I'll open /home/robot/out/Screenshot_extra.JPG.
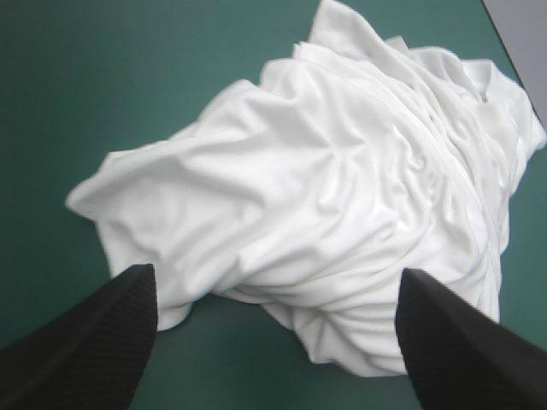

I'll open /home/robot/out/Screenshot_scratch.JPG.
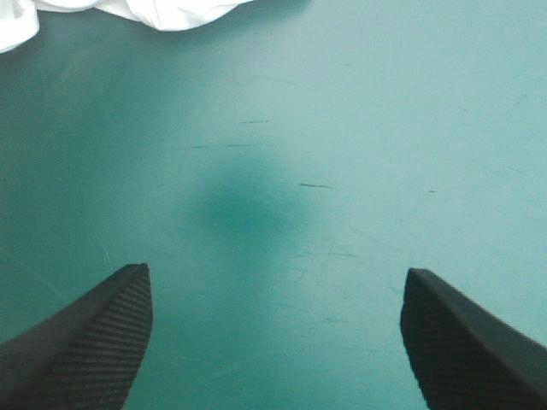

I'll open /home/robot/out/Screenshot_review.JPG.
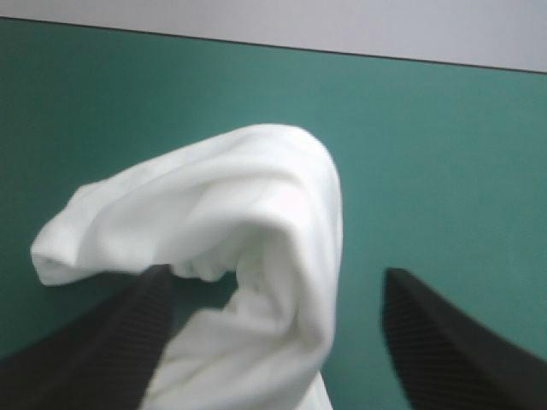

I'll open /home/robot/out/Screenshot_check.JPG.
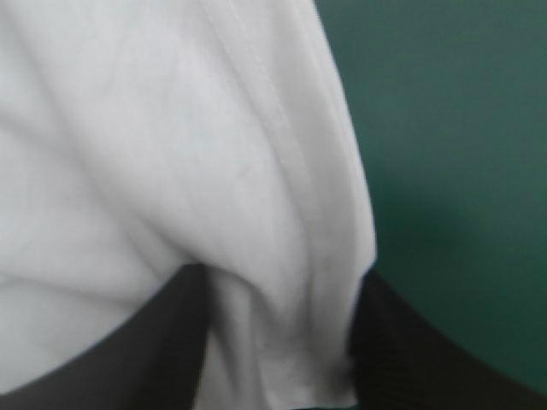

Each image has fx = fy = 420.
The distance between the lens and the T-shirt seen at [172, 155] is 10.4 cm.
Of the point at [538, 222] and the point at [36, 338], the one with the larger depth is the point at [36, 338].
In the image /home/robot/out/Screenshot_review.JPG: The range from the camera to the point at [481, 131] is 25.0 cm.
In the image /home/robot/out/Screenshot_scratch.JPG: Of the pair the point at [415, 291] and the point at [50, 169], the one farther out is the point at [50, 169].
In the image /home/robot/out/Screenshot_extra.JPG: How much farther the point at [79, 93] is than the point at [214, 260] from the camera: 9.3 cm.
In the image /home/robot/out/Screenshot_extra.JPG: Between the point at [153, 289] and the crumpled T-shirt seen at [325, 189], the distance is 13.9 cm.
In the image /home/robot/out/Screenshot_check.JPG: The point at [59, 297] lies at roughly 12.4 cm from the camera.
